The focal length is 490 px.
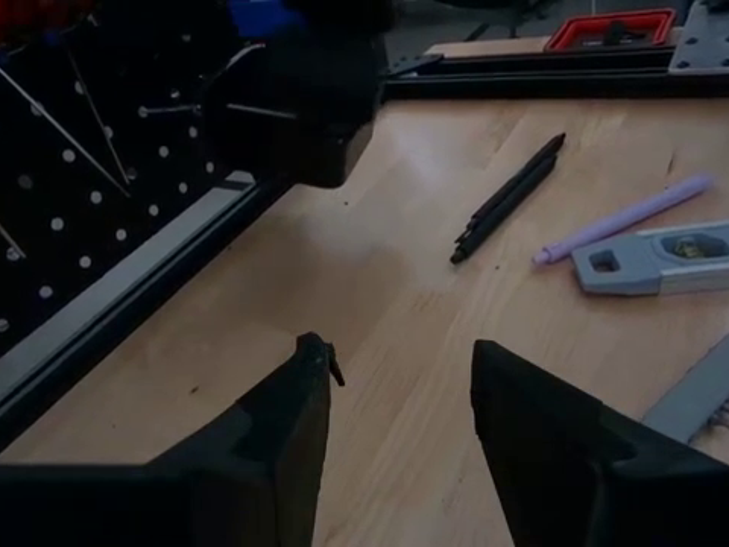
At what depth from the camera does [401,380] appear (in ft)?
0.884

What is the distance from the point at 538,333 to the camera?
27.3 cm

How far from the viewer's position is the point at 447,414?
0.812 ft

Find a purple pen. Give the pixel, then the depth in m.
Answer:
(621, 221), 0.320 m

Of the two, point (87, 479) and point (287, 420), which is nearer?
point (87, 479)

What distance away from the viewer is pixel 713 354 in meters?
0.227

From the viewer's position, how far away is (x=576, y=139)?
16.53 inches

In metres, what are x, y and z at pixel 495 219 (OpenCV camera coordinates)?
(0.093, -0.038, 0.350)

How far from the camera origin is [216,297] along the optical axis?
36.6 cm

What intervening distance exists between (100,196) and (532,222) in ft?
0.996

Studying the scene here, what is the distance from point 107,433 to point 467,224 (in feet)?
0.903

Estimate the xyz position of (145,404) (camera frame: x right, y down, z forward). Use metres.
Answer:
(-0.136, 0.081, 0.298)

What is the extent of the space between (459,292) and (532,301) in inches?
1.73

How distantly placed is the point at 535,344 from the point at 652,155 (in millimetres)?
208

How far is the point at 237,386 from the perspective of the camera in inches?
11.53

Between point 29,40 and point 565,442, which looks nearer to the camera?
point 565,442

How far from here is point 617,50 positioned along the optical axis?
485mm

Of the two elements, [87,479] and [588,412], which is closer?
[87,479]
